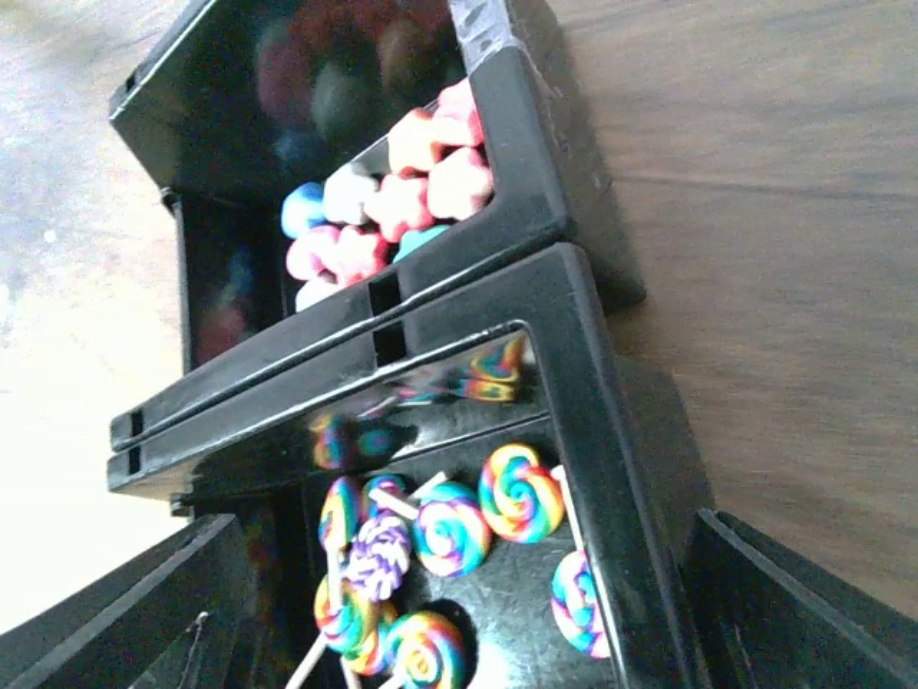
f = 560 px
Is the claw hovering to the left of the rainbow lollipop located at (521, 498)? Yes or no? yes
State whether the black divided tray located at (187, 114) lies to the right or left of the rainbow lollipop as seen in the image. left
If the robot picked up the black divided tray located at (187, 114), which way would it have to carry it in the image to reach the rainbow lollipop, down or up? down
